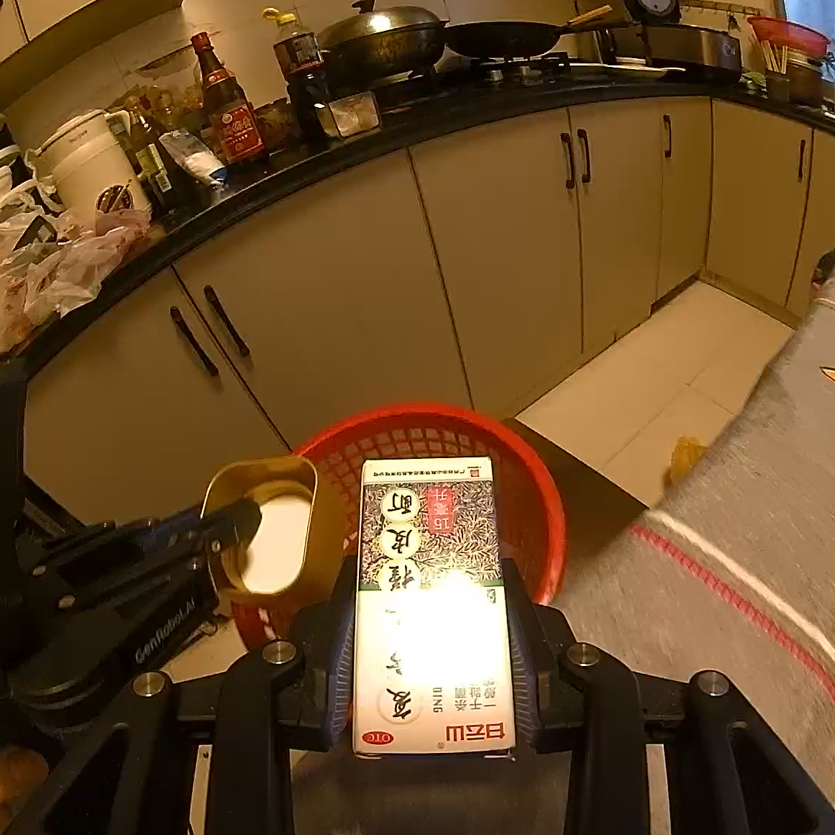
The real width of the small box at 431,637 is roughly 3.3 cm.
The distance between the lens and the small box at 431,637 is 8.9 cm.
